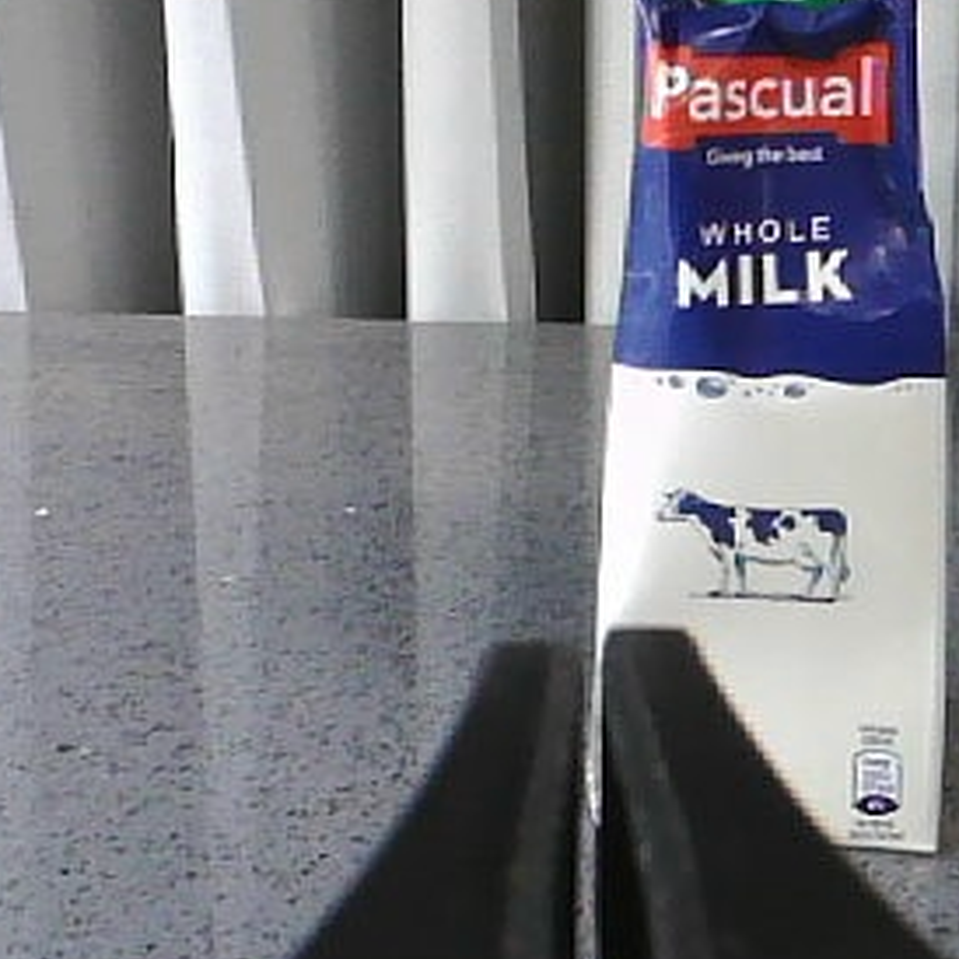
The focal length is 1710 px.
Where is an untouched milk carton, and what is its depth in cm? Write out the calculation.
Location: (775, 491)
Edge pixels: (614, 364), (943, 370)
Size in the image = sqrt((943 - 614)^2 + (370 - 364)^2) = 329 px
Physical size: about 6.6 cm
Depth = focal length * physical size / size in the image = 1710 * 6.6 / 329 = 34.3 cm
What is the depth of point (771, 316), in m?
0.340
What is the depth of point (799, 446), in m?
0.343
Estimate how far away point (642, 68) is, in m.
0.337
